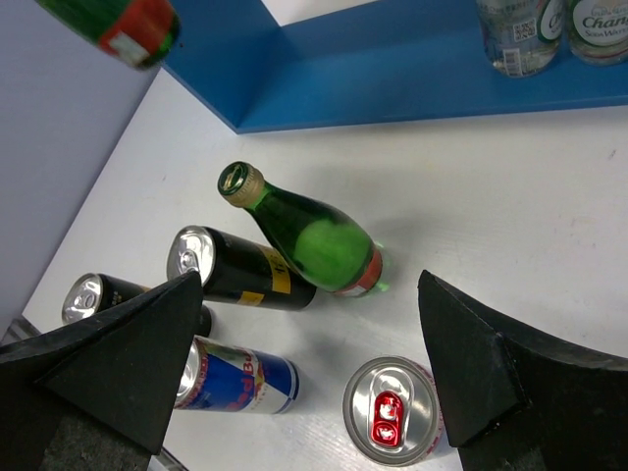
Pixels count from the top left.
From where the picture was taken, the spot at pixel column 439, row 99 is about 408 mm away.
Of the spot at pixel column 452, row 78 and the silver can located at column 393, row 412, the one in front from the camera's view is the silver can located at column 393, row 412.
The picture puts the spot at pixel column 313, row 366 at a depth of 370 mm.
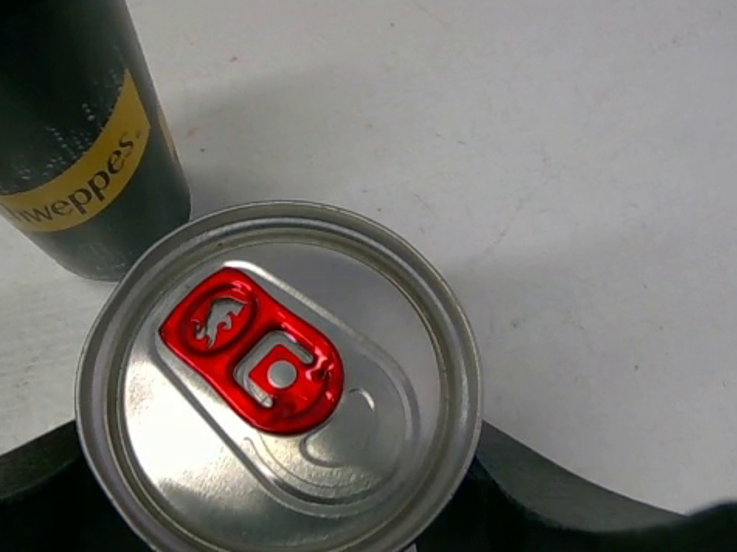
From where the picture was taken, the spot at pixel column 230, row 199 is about 237 mm away.
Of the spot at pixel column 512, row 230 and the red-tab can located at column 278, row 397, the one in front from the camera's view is the red-tab can located at column 278, row 397.
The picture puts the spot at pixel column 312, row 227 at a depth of 98 mm.
